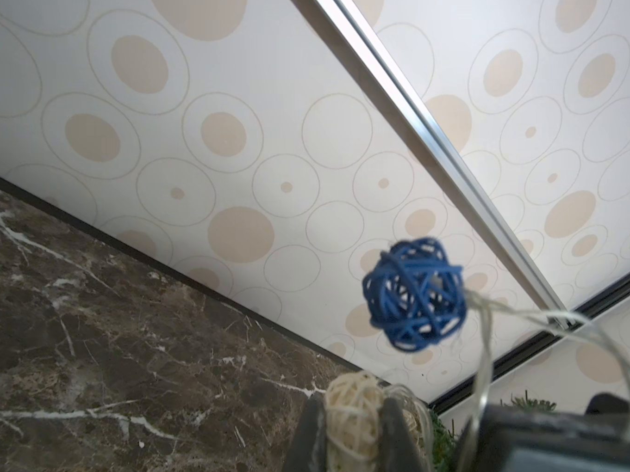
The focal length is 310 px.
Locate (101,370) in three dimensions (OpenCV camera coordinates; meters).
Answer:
(-0.223, 0.134, 0.356)

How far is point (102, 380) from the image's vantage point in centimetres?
35.1

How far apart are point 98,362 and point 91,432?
6.7 centimetres

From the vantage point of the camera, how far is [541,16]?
1.254ft

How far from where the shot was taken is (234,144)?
453mm

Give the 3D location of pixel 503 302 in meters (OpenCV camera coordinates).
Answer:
(0.455, 0.150, 0.699)

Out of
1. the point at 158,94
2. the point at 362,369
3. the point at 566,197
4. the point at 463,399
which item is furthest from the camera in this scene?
the point at 463,399

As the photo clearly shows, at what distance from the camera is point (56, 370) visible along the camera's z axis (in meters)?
0.33

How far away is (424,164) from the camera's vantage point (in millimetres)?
492

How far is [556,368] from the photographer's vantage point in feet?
2.39

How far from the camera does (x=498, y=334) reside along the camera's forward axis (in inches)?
30.07

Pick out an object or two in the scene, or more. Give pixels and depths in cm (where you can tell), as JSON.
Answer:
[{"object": "blue ball", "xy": [413, 294]}, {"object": "clear wire", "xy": [484, 346]}, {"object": "cream ball", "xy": [348, 445], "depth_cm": 8.3}]

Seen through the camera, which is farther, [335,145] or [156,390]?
[335,145]

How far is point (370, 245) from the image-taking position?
1.892 feet

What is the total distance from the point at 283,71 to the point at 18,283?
36.2 cm

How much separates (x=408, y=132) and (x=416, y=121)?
0.152ft

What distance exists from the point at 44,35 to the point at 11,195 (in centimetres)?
17.8

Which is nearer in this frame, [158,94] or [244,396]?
[158,94]
